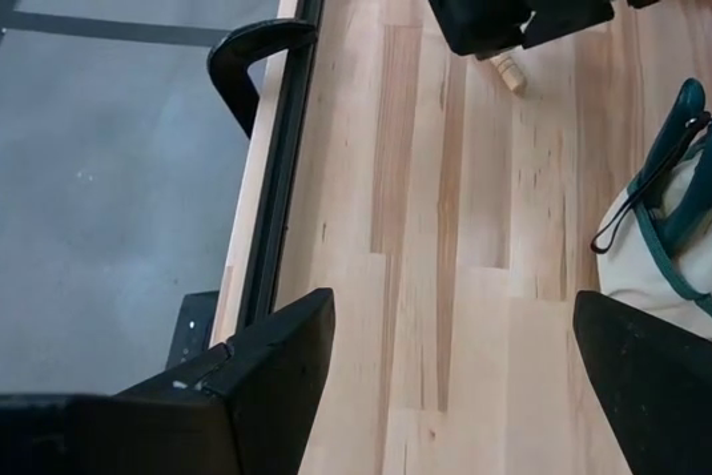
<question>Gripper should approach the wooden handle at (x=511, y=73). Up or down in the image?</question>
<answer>up</answer>
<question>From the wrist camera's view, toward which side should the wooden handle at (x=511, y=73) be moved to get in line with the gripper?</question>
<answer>left</answer>
